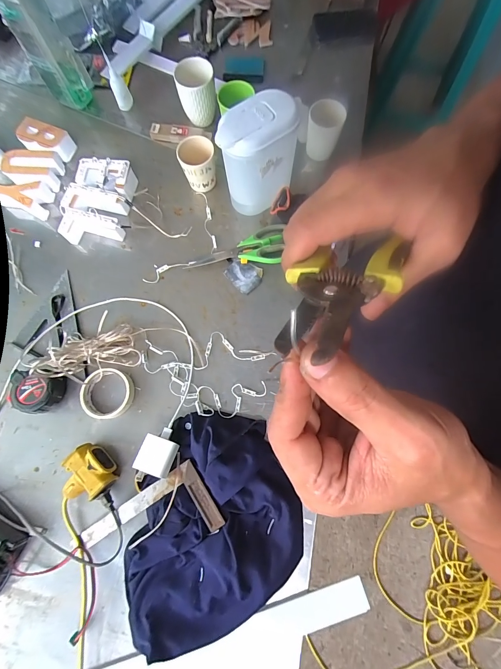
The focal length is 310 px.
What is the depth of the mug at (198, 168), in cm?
64.8
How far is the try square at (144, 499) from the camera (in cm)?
49.7
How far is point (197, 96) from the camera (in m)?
0.645
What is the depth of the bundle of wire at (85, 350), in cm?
57.0
